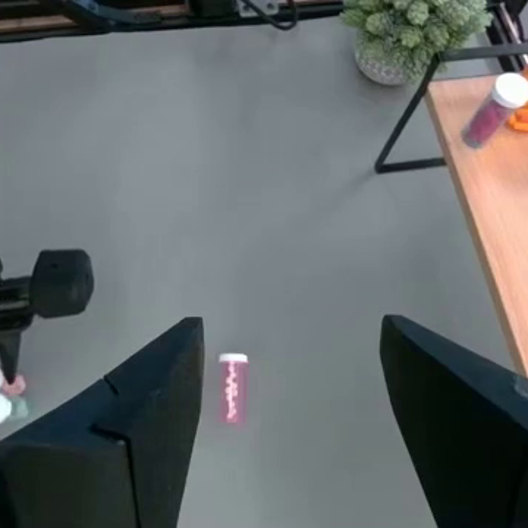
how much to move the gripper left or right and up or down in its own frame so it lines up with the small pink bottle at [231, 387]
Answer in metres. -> left 0.036 m / down 0.217 m
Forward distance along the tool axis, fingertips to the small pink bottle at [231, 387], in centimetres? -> 28.9 cm
